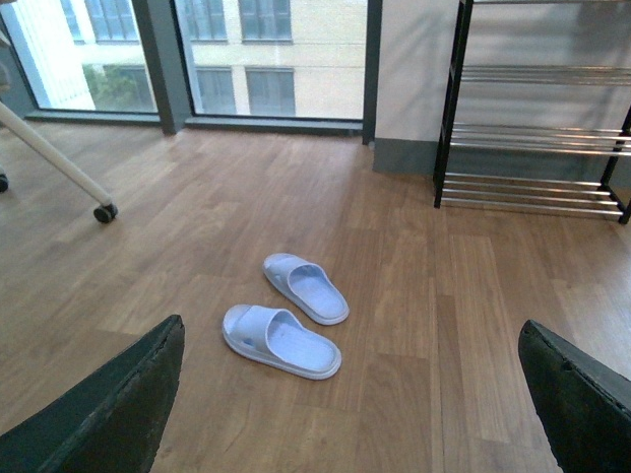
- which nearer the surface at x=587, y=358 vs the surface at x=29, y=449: The surface at x=29, y=449.
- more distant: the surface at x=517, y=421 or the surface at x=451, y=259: The surface at x=451, y=259.
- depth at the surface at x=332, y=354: 0.720 m.
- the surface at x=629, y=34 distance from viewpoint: 0.991 m.
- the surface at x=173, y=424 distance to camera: 0.633 m.
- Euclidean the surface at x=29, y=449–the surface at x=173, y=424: 0.658 m.
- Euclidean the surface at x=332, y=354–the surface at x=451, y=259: 0.426 m.
